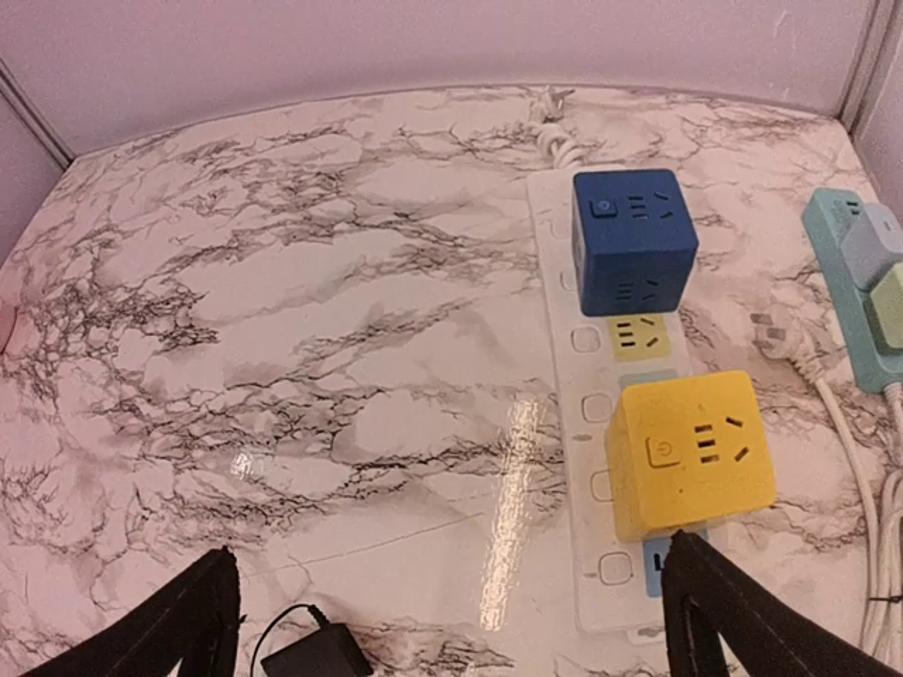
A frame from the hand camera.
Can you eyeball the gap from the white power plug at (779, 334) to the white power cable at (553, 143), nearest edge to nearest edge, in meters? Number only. 0.17
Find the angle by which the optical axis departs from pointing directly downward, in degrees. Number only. 32
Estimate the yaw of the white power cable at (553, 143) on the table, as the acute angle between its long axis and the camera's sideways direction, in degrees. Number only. 84
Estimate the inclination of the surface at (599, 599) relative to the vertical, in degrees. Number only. 86
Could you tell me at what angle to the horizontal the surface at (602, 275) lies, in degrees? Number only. 89
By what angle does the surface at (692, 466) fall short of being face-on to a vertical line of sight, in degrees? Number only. 2
